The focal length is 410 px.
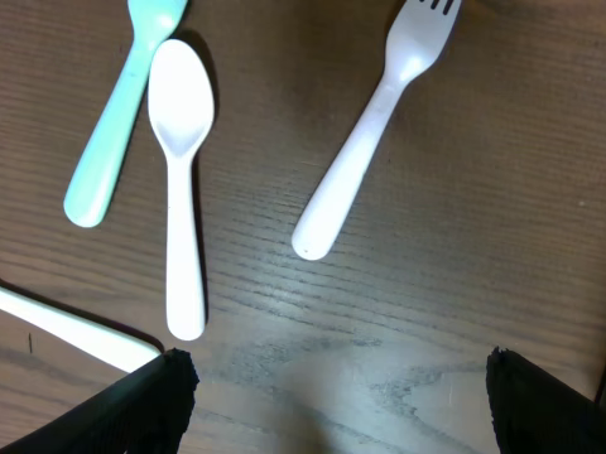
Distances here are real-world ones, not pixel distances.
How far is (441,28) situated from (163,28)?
13.0 centimetres

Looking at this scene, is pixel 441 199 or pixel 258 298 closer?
pixel 441 199

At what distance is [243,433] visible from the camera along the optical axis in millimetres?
264

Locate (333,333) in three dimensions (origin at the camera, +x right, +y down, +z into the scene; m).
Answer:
(0.018, 0.062, 0.239)

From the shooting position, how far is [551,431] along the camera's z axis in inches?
2.62

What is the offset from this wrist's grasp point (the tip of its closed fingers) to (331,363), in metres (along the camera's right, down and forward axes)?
(0.010, 0.048, 0.150)

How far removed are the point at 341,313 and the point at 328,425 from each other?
7.8 cm

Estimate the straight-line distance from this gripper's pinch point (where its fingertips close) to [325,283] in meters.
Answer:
0.137

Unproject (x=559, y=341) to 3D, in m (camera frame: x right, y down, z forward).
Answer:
(0.150, 0.067, 0.226)

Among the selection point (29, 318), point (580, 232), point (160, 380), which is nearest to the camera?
point (160, 380)

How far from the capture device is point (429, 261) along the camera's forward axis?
22.2 cm

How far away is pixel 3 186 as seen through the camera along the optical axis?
237mm

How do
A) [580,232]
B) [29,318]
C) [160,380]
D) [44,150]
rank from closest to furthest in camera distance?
[160,380]
[580,232]
[44,150]
[29,318]

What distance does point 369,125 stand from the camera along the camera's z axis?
20.5 cm

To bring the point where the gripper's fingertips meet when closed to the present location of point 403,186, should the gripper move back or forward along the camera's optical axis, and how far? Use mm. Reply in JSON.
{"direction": "forward", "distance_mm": 119}

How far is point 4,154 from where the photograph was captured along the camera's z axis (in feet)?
0.763

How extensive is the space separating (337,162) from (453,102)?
0.215ft

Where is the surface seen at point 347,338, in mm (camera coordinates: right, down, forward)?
(27, 66, 239)

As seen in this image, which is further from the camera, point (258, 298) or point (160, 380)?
point (258, 298)

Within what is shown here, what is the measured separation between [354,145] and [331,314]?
0.318ft

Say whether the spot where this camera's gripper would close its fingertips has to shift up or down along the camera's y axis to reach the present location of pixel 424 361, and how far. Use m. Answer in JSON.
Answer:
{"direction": "down", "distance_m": 0.046}

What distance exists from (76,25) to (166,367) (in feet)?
0.646

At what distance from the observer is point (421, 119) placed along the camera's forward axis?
0.204 metres

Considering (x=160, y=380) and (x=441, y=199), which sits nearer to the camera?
(x=160, y=380)

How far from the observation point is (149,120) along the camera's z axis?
219mm

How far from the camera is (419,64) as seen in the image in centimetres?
18.9

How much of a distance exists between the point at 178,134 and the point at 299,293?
10.6 cm
